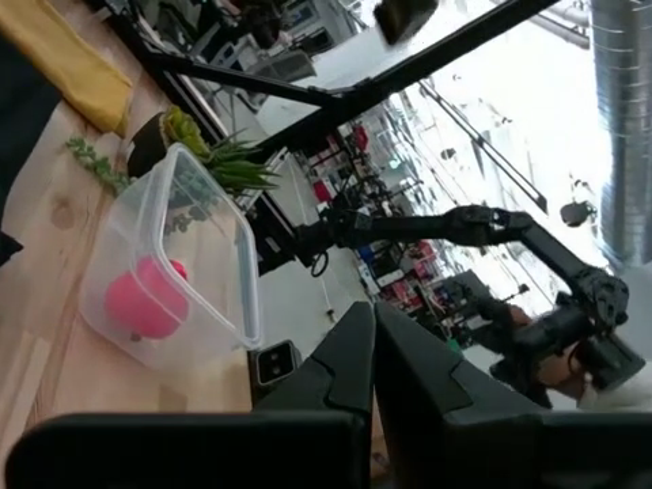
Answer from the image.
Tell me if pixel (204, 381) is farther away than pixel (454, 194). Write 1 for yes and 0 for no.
0
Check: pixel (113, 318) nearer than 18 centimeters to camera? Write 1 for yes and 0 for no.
0
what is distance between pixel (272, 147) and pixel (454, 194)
374.1 centimeters
